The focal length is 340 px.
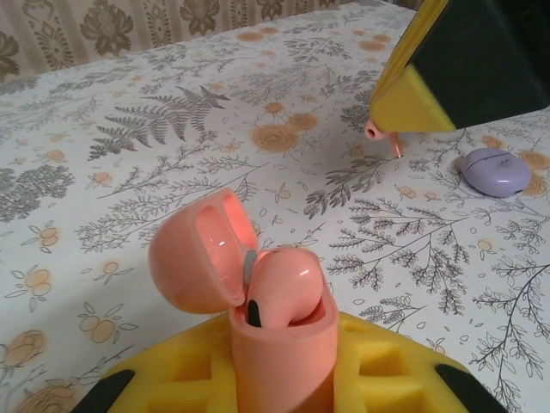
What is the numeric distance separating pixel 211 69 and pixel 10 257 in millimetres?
304

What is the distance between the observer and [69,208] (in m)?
0.246

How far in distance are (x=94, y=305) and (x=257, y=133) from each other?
0.201 m

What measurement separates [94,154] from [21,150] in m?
0.066

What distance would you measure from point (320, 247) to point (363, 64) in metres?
0.318

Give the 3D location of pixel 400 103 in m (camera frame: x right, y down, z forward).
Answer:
(0.054, -0.046, 0.148)

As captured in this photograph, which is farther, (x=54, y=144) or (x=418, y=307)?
(x=54, y=144)

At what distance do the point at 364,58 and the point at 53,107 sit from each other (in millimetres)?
385

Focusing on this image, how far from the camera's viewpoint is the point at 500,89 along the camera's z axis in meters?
0.128

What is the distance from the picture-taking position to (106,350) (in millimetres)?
176

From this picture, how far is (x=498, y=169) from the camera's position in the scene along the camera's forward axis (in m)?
0.264

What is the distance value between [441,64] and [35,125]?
0.356m

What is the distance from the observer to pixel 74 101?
0.354 metres

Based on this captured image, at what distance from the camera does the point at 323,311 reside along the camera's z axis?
6.5 cm

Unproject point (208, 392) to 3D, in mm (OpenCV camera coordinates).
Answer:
(-12, 31, 55)

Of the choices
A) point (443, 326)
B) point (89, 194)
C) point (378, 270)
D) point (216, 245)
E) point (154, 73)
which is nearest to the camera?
point (216, 245)

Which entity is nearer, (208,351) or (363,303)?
(208,351)

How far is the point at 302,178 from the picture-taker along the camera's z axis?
0.279 m

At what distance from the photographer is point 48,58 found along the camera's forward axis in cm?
42.6

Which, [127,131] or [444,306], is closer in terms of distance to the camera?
[444,306]

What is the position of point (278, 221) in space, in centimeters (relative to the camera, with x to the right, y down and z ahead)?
(0.1, 1.1, 24.4)

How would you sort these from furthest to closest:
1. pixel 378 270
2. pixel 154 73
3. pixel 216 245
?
1. pixel 154 73
2. pixel 378 270
3. pixel 216 245

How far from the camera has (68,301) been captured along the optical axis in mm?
195
